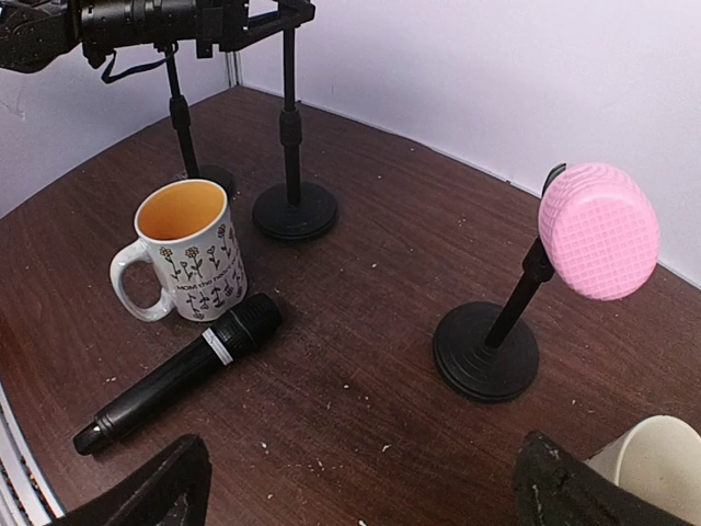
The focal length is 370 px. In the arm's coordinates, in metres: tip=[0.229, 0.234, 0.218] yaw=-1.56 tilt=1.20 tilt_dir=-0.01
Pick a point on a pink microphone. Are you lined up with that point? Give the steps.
Pink microphone: pixel (597, 221)
Where the gripper would land if lowered straight down: (349, 521)
Offset right in the picture ~ 0.067 m
Offset up in the picture ~ 0.046 m
Picture right, in the arm's axes = (cos(yaw), sin(yaw)) = (cos(-1.56), sin(-1.56)) = (0.011, -1.000)
Picture up, in the arm's axes = (-sin(yaw), cos(yaw)) = (1.000, 0.011)
Move = offset right * picture right + offset up * picture up = 0.067 * (0.011, -1.000) + 0.046 * (1.000, 0.011) = (0.047, -0.066) m
Target = tip + move = (0.229, 0.234) + (0.047, -0.066) = (0.276, 0.168) m
Distance to move = sqrt(0.047**2 + (-0.066)**2) = 0.081 m
Lined up (within 0.02 m)? 0.081 >= 0.02, so no
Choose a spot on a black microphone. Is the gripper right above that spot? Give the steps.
Black microphone: pixel (237, 334)
Where the gripper would land if lowered straight down: (349, 521)
Offset right in the picture ~ -0.100 m
Offset up in the picture ~ 0.147 m
Picture right, in the arm's axes = (cos(yaw), sin(yaw)) = (cos(-1.56), sin(-1.56)) = (0.011, -1.000)
Picture up, in the arm's axes = (-sin(yaw), cos(yaw)) = (1.000, 0.011)
Move = offset right * picture right + offset up * picture up = -0.100 * (0.011, -1.000) + 0.147 * (1.000, 0.011) = (0.146, 0.102) m
Target = tip + move = (0.229, 0.234) + (0.146, 0.102) = (0.375, 0.336) m
Distance to move = sqrt(0.146**2 + 0.102**2) = 0.178 m
Lined up (within 0.02 m)? 0.178 >= 0.02, so no
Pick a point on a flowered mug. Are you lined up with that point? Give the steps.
Flowered mug: pixel (205, 293)
Where the gripper would land if lowered straight down: (349, 521)
Offset right in the picture ~ -0.135 m
Offset up in the picture ~ 0.179 m
Picture right, in the arm's axes = (cos(yaw), sin(yaw)) = (cos(-1.56), sin(-1.56)) = (0.011, -1.000)
Picture up, in the arm's axes = (-sin(yaw), cos(yaw)) = (1.000, 0.011)
Move = offset right * picture right + offset up * picture up = -0.135 * (0.011, -1.000) + 0.179 * (1.000, 0.011) = (0.178, 0.137) m
Target = tip + move = (0.229, 0.234) + (0.178, 0.137) = (0.407, 0.371) m
Distance to move = sqrt(0.178**2 + 0.137**2) = 0.225 m
Lined up (within 0.02 m)? 0.225 >= 0.02, so no
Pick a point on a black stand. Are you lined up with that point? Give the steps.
Black stand: pixel (298, 210)
Where the gripper would land if lowered straight down: (349, 521)
Offset right in the picture ~ -0.067 m
Offset up in the picture ~ 0.341 m
Picture right, in the arm's axes = (cos(yaw), sin(yaw)) = (cos(-1.56), sin(-1.56)) = (0.011, -1.000)
Picture up, in the arm's axes = (-sin(yaw), cos(yaw)) = (1.000, 0.011)
Move = offset right * picture right + offset up * picture up = -0.067 * (0.011, -1.000) + 0.341 * (1.000, 0.011) = (0.340, 0.071) m
Target = tip + move = (0.229, 0.234) + (0.340, 0.071) = (0.569, 0.305) m
Distance to move = sqrt(0.340**2 + 0.071**2) = 0.347 m
Lined up (within 0.02 m)? 0.347 >= 0.02, so no
